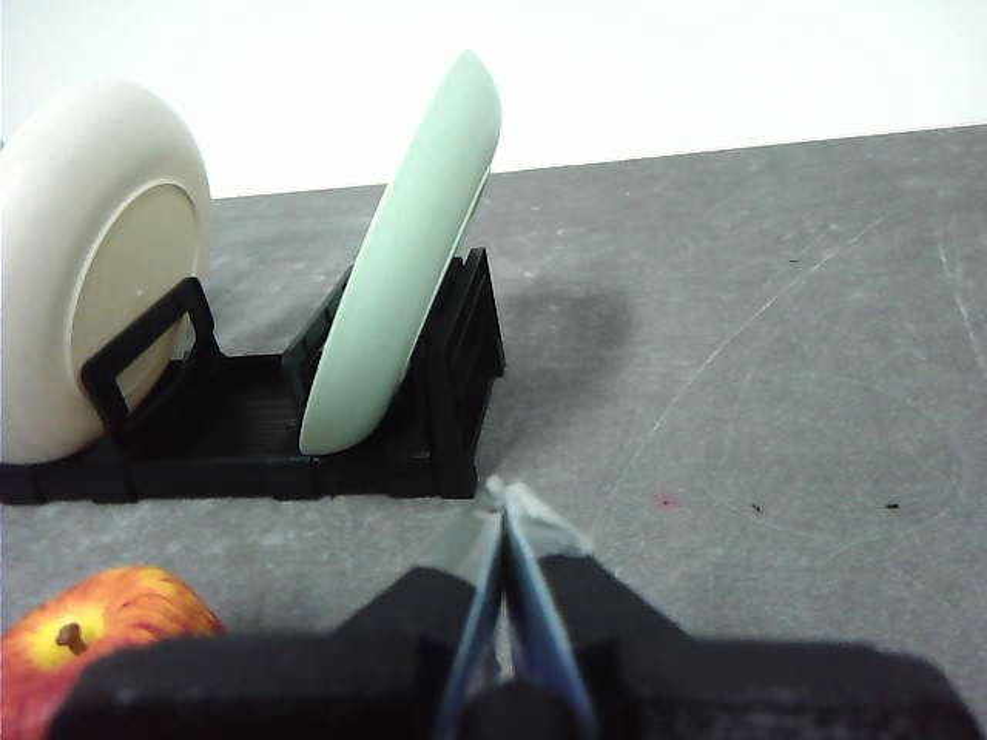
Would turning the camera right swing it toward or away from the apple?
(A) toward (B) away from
(B)
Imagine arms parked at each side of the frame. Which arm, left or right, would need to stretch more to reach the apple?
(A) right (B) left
(A)
